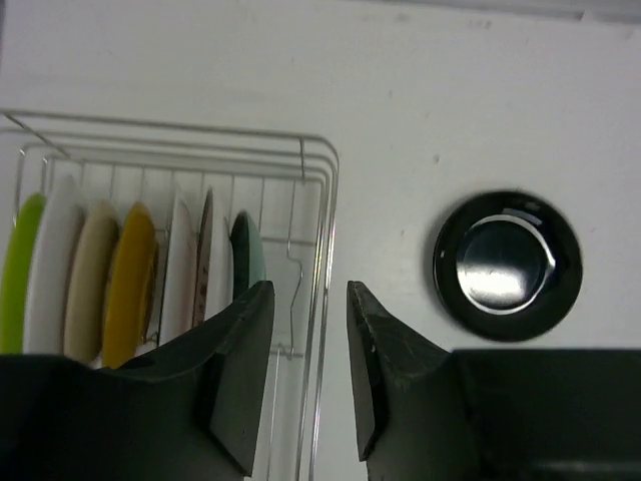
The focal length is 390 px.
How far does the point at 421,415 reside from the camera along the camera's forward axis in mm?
44

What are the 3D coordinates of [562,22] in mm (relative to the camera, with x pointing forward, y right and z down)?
(401, 252, -221)

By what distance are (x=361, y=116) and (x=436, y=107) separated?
78 mm

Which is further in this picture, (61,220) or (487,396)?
(61,220)

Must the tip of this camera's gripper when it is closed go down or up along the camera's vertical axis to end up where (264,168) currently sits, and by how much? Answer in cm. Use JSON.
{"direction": "up", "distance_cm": 8.7}

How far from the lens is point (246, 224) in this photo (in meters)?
0.30

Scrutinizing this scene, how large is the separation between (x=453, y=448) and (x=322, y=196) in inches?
14.64

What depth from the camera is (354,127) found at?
0.40 meters

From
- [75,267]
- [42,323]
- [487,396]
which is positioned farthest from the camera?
[75,267]

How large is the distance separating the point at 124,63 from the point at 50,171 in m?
0.14

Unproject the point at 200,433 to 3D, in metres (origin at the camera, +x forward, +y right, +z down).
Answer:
(0.065, -0.020, 0.033)

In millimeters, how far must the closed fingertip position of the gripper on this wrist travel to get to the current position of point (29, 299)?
184

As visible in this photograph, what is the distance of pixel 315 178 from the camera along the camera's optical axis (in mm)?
402

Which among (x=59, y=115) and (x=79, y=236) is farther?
(x=59, y=115)

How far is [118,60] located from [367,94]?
26.2 cm

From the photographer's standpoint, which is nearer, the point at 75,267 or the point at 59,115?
the point at 75,267

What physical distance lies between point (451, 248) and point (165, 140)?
308mm

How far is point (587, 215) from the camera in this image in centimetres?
39.2

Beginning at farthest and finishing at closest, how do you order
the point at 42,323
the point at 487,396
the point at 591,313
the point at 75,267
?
the point at 591,313, the point at 75,267, the point at 42,323, the point at 487,396

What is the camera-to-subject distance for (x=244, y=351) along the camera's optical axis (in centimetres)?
9.3

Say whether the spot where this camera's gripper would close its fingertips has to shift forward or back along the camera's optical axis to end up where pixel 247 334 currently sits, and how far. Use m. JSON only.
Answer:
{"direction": "back", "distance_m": 0.052}

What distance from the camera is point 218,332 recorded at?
93 millimetres

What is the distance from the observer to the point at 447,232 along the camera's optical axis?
381mm

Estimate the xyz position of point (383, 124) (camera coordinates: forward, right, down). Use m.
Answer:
(0.402, 0.066, -0.116)

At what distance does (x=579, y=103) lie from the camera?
39.6cm

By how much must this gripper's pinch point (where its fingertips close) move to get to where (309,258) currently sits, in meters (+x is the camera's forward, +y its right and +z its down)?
(0.249, -0.003, 0.004)

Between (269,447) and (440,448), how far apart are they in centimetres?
40.7
